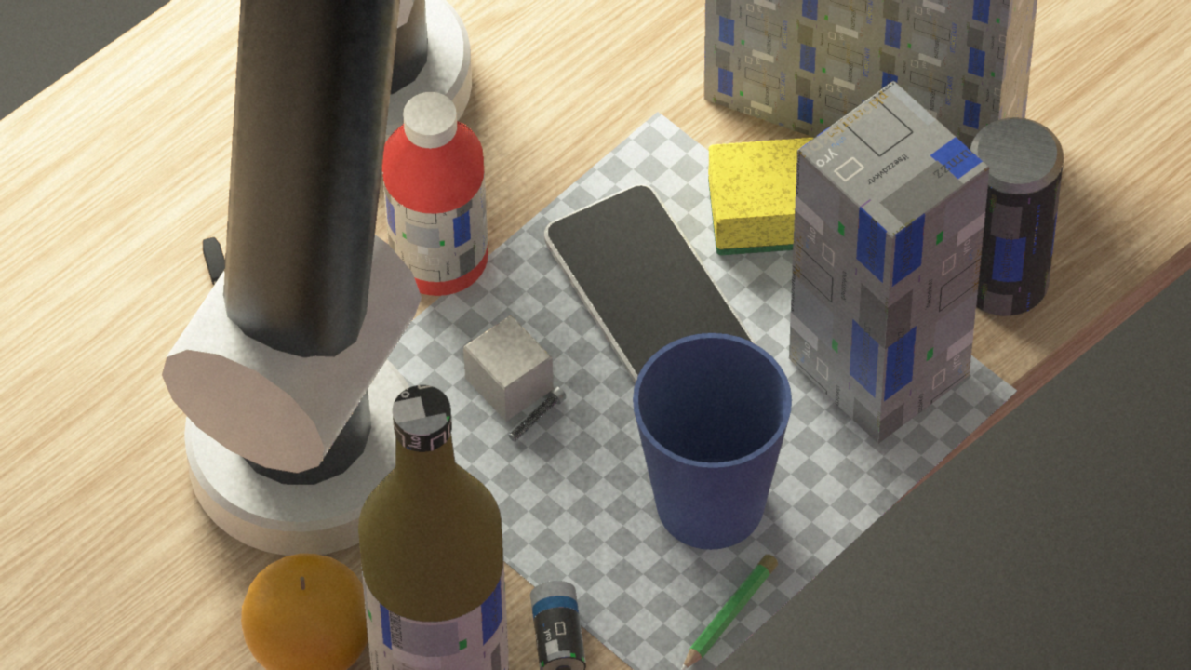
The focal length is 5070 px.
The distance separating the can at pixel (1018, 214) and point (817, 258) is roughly 0.4 ft.
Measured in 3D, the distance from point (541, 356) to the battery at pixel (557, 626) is 0.6 ft.
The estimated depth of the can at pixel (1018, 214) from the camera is 9.4 ft.
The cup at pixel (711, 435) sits 9.5 ft from the camera.
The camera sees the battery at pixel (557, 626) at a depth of 9.3 ft.
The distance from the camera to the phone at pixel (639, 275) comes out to 9.8 ft.
